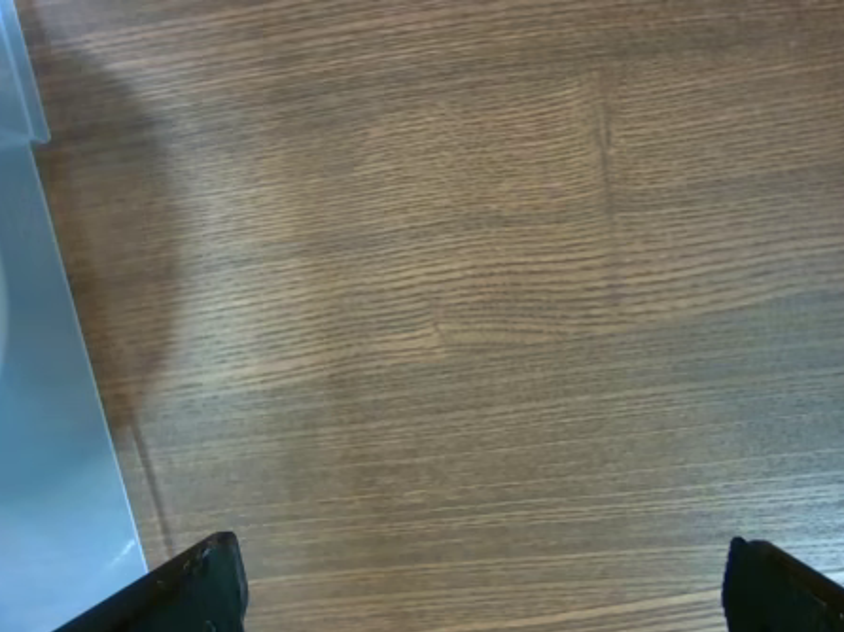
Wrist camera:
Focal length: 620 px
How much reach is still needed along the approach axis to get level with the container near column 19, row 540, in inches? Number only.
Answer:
5.2
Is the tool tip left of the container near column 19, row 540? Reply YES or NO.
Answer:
NO
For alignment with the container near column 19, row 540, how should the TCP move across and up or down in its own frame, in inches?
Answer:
8.3 left, then 4.7 down
